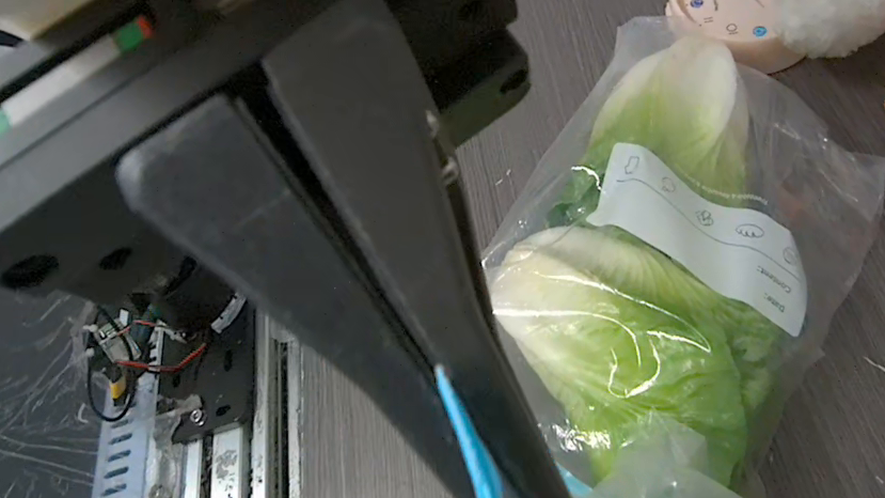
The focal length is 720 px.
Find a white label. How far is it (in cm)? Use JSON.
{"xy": [733, 245], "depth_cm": 39.0}
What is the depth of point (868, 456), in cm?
40.6
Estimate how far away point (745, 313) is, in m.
0.370
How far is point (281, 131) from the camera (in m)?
0.115
